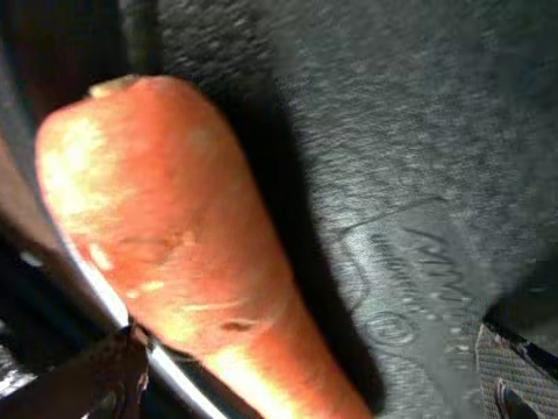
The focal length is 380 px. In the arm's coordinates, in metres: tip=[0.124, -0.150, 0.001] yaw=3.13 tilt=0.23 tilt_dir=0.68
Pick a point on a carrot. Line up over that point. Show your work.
Carrot: pixel (173, 243)
Going straight down, the gripper lands at: (309, 343)
Error right in the picture ~ -0.018 m
Error up in the picture ~ 0.042 m
Picture right, in the arm's axes = (cos(yaw), sin(yaw)) = (cos(3.13), sin(3.13)) = (-1.000, 0.012)
Picture up, in the arm's axes = (-sin(yaw), cos(yaw)) = (-0.012, -1.000)
Move = error right * picture right + error up * picture up = -0.018 * (-1.000, 0.012) + 0.042 * (-0.012, -1.000) = (0.017, -0.042) m
New position = tip + move = (0.124, -0.150) + (0.017, -0.042) = (0.141, -0.192) m
Length of the move = sqrt(0.017**2 + (-0.042)**2) = 0.045 m
Lined up before moving (within 0.02 m)? 0.045 >= 0.02, so no
